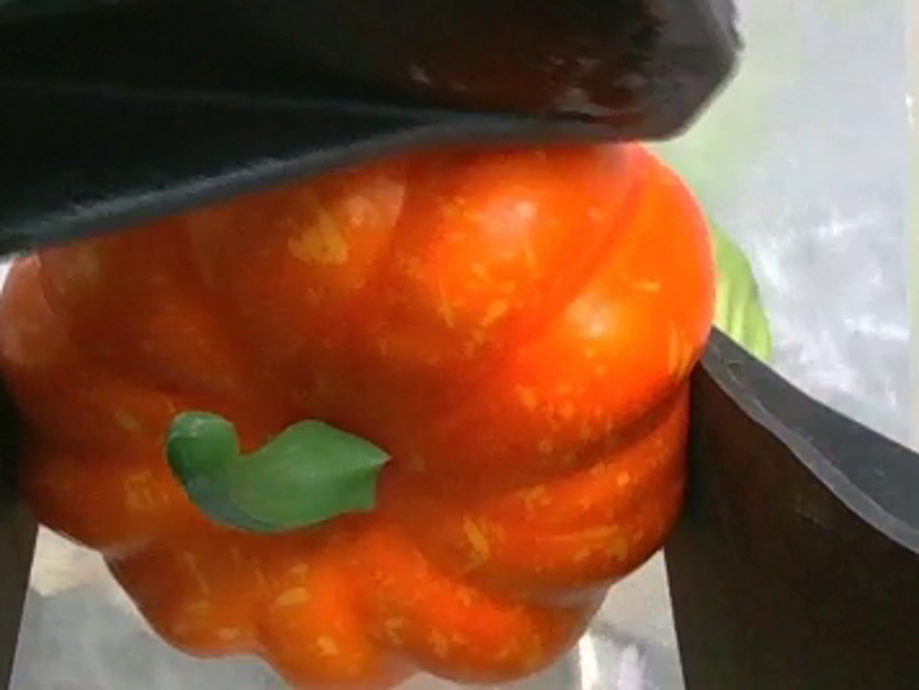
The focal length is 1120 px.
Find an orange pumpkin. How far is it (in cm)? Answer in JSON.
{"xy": [346, 374], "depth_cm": 10.2}
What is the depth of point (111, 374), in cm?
10.8
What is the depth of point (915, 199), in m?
0.40
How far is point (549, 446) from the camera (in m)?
0.10
